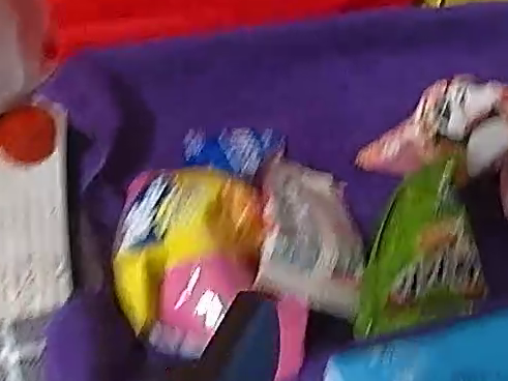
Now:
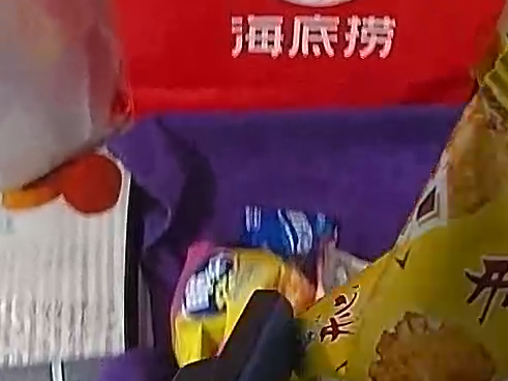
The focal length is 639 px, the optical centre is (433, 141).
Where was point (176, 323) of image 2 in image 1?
[118, 260]
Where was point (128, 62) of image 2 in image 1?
[52, 0]
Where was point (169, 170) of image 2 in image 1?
[103, 105]
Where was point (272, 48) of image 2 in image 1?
out of view
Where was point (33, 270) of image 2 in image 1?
out of view
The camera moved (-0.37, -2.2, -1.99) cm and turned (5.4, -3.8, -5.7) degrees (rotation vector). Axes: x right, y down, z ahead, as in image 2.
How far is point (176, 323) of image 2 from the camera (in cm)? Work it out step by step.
In image 1: (118, 260)
Lens distortion: too large to triangulate
Depth ≈ 25.8 cm
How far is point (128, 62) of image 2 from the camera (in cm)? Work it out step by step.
In image 1: (52, 0)
Lens distortion: too large to triangulate
Depth ≈ 33.7 cm
